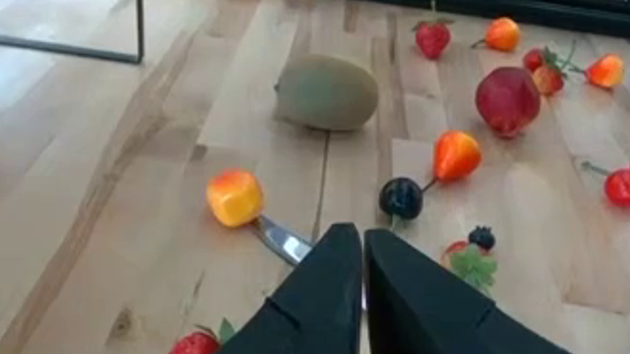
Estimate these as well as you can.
Input: When the red apple-like ball at (506, 92) is moved to the brown-green kiwi-like ball at (324, 88), does it go right or left in the photo? Return JSON.
Output: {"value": "left"}
Input: So if the arm pushes the gripper 70cm forward, do the fingertips end up past the red apple-like ball at (506, 92) or not? Return JSON.
Output: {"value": true}
